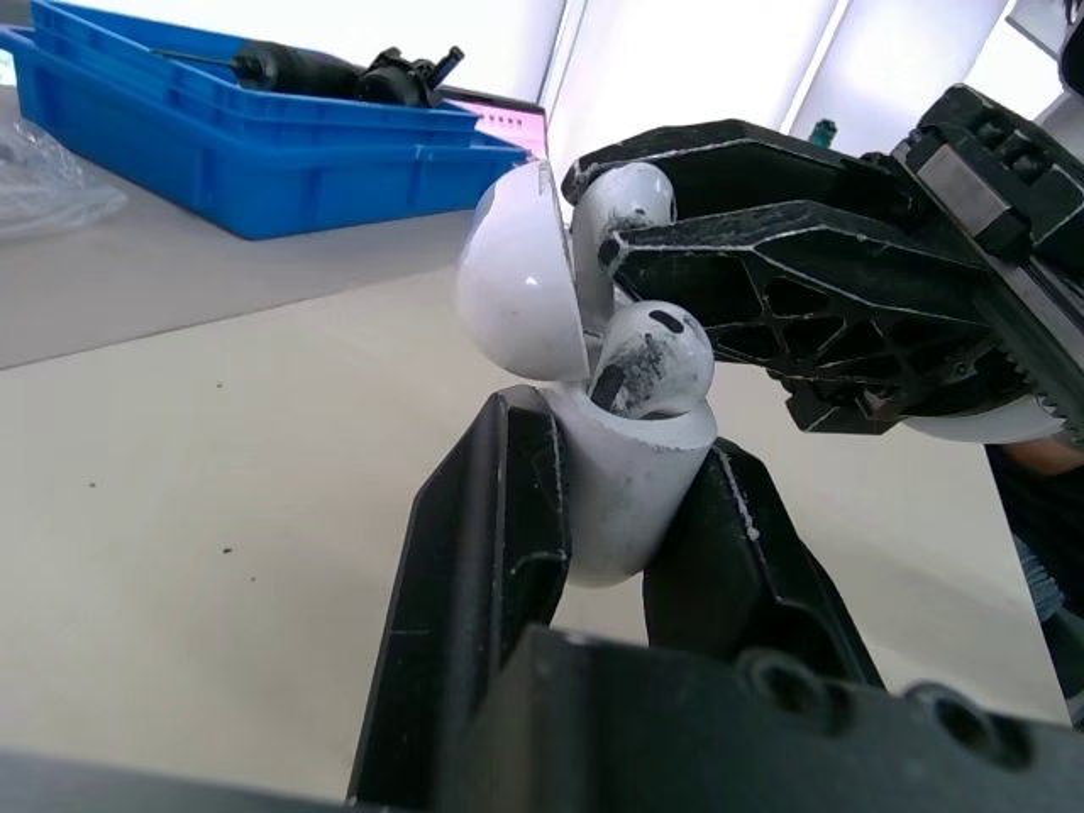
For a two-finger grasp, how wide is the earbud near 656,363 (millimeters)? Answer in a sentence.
A gripper closing on the earbud near 656,363 needs an opening of about 13 millimeters.

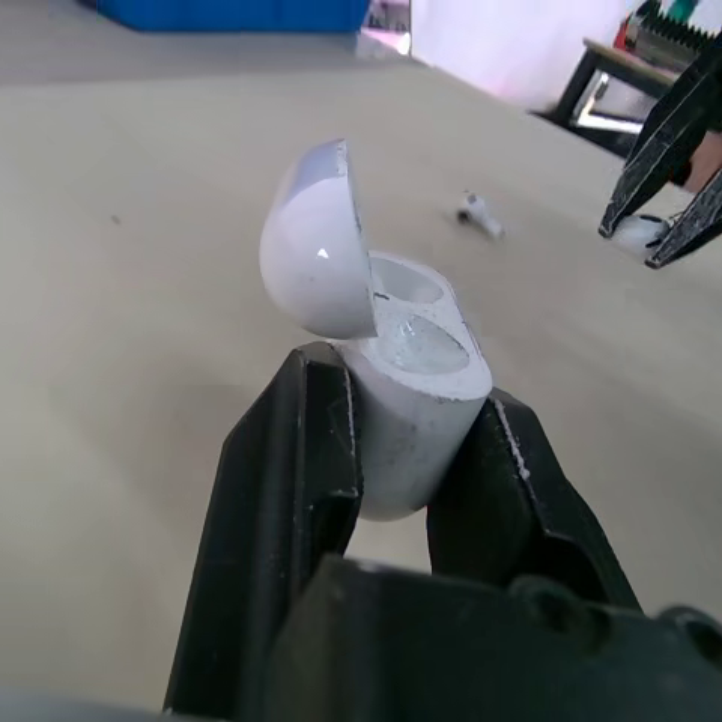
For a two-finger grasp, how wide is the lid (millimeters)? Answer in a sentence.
A gripper closing on the lid needs an opening of about 13 millimeters.

